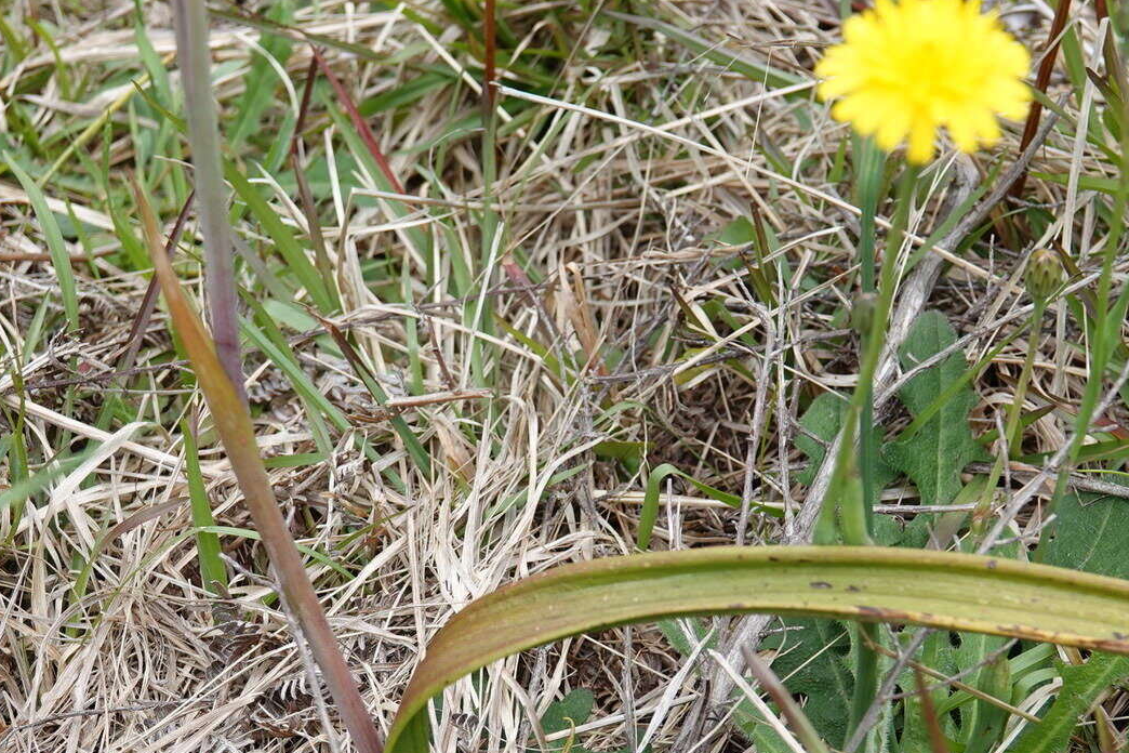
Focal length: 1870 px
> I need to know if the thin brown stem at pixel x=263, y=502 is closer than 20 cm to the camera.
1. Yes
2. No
2
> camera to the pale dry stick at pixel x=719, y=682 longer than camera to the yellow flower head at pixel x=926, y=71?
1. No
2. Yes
2
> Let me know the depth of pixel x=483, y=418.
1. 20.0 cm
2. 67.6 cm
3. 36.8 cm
3
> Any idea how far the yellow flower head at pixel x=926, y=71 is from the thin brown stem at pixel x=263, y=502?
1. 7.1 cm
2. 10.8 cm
2
